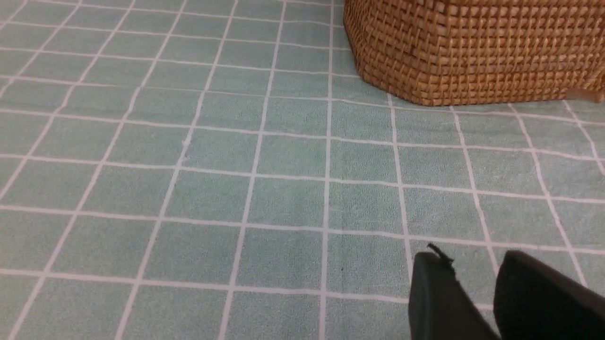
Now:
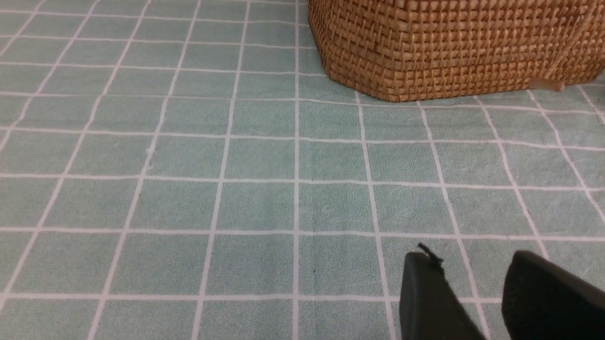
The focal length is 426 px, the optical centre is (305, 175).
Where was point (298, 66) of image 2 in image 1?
[331, 67]
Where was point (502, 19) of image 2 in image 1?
[542, 27]
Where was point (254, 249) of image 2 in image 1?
[283, 244]
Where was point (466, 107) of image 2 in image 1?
[500, 115]
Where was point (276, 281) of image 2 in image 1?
[304, 276]
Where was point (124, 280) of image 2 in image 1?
[157, 267]
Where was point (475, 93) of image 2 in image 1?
[509, 100]
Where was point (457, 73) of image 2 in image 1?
[493, 80]
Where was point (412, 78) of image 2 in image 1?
[447, 83]
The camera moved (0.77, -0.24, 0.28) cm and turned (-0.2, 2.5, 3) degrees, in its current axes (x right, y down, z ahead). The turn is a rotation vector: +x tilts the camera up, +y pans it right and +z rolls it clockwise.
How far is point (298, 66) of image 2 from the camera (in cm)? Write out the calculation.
Match in image 1: (331, 67)
Lens distortion: small
With the camera's turn undone = (331, 67) rotated by (0.2, -2.5, -3) degrees = (307, 65)
Disparity in x = 307 − 298 = 9 px, too small to triangulate
Depth by eye ≈ 35.4 cm
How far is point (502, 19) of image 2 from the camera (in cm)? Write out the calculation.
Match in image 1: (542, 27)
Lens distortion: small
With the camera's turn undone = (542, 27) rotated by (0.2, -2.5, -3) degrees = (511, 17)
Disparity in x = 511 − 502 = 9 px, too small to triangulate
Depth by eye ≈ 29.7 cm
